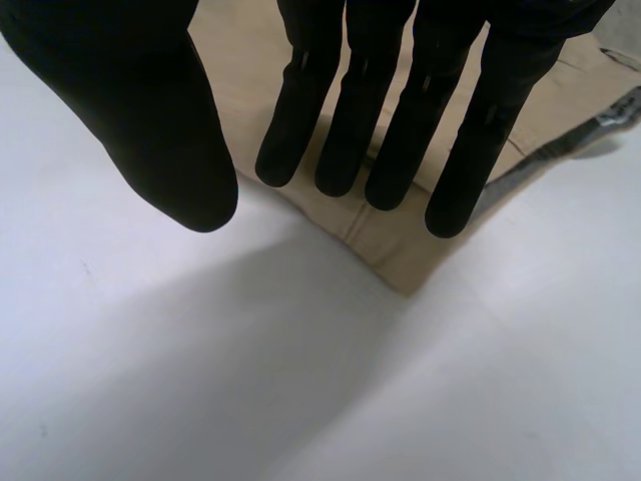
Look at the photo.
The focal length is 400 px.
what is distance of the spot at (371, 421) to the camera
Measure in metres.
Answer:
Around 0.165 m.
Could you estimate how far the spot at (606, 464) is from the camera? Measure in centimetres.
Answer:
That's 18.1 cm.
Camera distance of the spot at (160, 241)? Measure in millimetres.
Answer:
Maybe 185 mm.
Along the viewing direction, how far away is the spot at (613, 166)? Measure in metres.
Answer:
Around 0.341 m.
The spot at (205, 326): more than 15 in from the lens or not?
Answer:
no
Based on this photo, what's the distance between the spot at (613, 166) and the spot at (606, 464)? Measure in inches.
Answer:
Just about 10.3 in.
